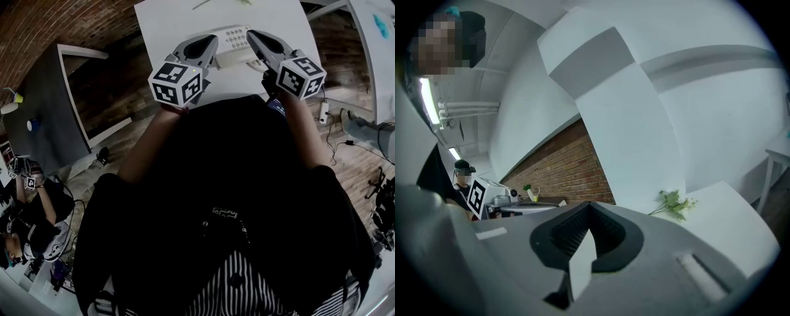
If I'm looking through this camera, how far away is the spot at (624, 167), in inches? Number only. 17.3
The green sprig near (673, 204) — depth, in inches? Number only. 11.9
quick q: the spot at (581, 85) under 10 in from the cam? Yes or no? No.
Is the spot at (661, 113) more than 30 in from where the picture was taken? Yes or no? No.
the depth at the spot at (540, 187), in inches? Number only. 44.9
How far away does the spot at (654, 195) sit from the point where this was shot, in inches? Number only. 15.5
